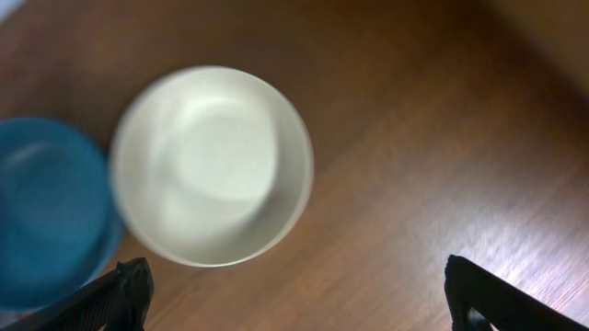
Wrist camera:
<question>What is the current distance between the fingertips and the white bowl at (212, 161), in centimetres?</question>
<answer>about 27.0 cm</answer>
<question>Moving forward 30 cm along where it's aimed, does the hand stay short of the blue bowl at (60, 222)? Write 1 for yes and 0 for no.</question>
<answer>0</answer>
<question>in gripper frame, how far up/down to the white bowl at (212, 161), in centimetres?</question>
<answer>down by 6.9 cm</answer>
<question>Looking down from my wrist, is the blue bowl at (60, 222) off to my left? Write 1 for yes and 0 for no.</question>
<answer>1</answer>
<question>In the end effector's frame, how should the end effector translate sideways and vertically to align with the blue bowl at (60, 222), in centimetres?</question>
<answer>left by 27.8 cm; down by 13.8 cm</answer>
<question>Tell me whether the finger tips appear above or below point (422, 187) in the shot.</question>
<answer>below</answer>
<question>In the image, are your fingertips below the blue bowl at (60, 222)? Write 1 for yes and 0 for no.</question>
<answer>1</answer>
